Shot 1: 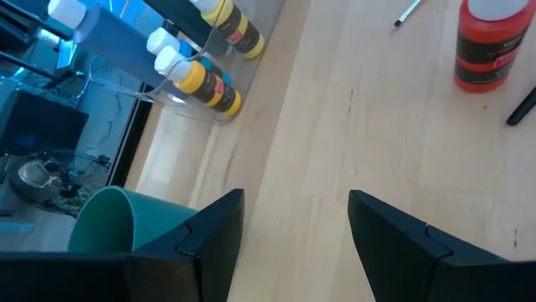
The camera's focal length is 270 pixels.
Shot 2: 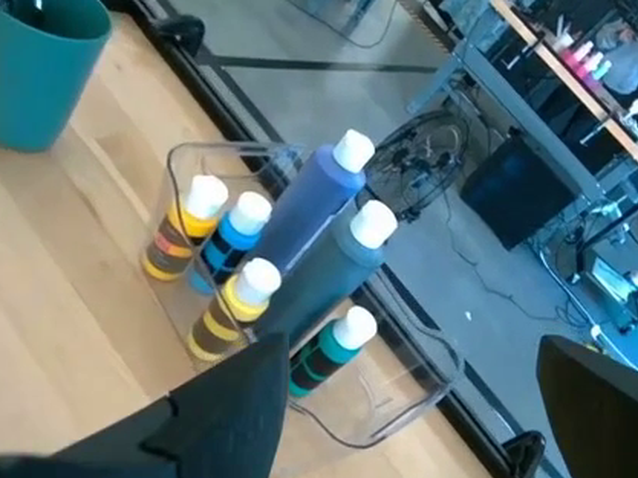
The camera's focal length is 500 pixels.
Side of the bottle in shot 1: right.
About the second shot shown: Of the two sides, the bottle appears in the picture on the left.
